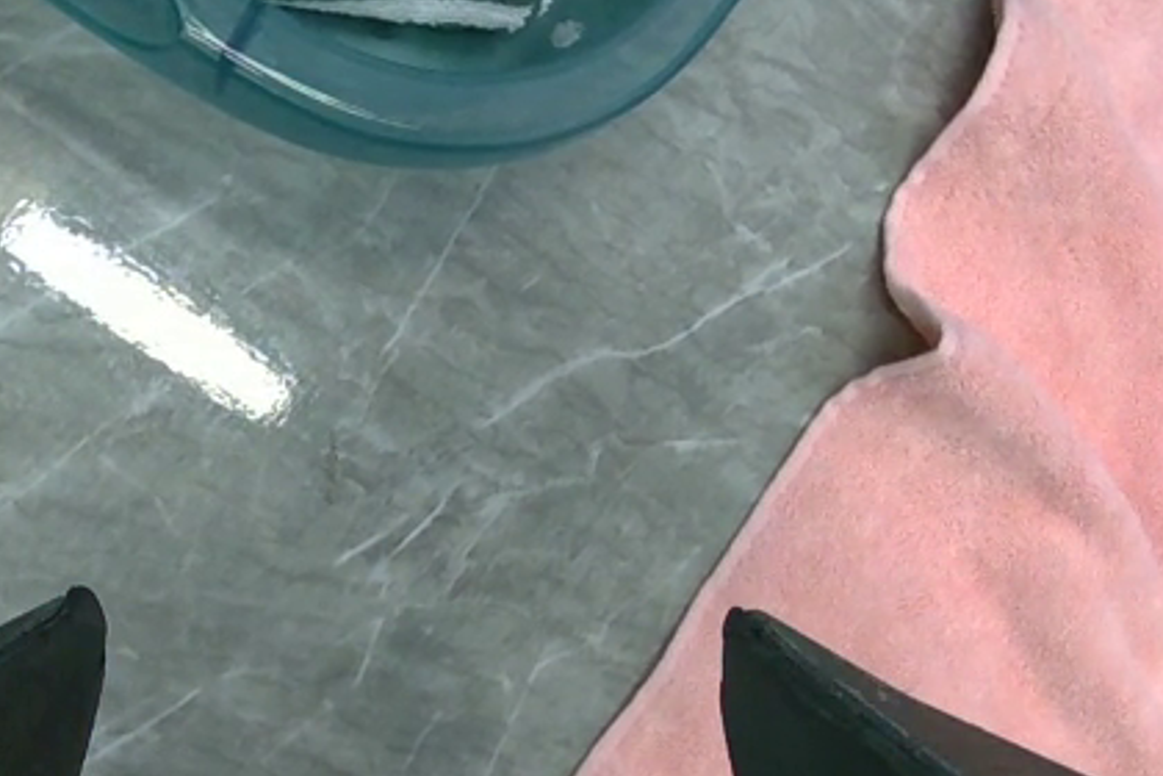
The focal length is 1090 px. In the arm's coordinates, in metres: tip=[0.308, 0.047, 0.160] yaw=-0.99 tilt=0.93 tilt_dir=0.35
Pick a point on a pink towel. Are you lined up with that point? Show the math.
Pink towel: at (1059, 522)
Spot straight below the gripper: (269, 573)
Error right in the image ≈ 0.261 m
Error up in the image ≈ 0.017 m
Image right, in the arm's axes = (cos(yaw), sin(yaw)) = (cos(-0.99), sin(-0.99)) = (0.549, -0.836)
Image up, in the arm's axes = (-sin(yaw), cos(yaw)) = (0.836, 0.549)
Move = error right × image right + error up × image up = 0.261 × (0.549, -0.836) + 0.017 × (0.836, 0.549) = (0.158, -0.209) m
Goal = tip + move = (0.308, 0.047) + (0.158, -0.209) = (0.466, -0.162) m
Length of the move = √(0.158² + (-0.209)²) = 0.262 m
Lined up (within 0.02 m)? 0.262 ≥ 0.02, so no
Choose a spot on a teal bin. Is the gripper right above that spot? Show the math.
Teal bin: at (383, 103)
Spot straight below the gripper: (269, 573)
Error right in the image ≈ 0.009 m
Error up in the image ≈ 0.096 m
Image right, in the arm's axes = (cos(yaw), sin(yaw)) = (cos(-0.99), sin(-0.99)) = (0.549, -0.836)
Image up, in the arm's axes = (-sin(yaw), cos(yaw)) = (0.836, 0.549)
Move = error right × image right + error up × image up = 0.009 × (0.549, -0.836) + 0.096 × (0.836, 0.549) = (0.085, 0.045) m
Goal = tip + move = (0.308, 0.047) + (0.085, 0.045) = (0.393, 0.092) m
Length of the move = √(0.085² + 0.045²) = 0.096 m
Lined up (within 0.02 m)? 0.096 ≥ 0.02, so no
